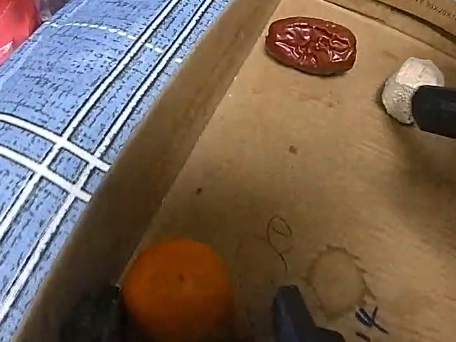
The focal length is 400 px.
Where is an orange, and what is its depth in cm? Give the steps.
Position in the image: (175, 283)
Edge pixels: (128, 312), (227, 271)
Apparent size = sqrt((227 - 128)^2 + (312 - 271)^2) = 107 px
Physical size: about 3.1 cm
Depth = focal length * physical size / apparent size = 400 * 3.1 / 107 = 11.6 cm
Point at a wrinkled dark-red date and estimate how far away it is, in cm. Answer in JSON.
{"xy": [316, 46], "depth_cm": 17.3}
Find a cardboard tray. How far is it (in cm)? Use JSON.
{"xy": [269, 163], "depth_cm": 16.1}
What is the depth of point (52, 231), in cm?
13.5
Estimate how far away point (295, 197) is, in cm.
15.3
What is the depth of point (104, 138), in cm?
15.6
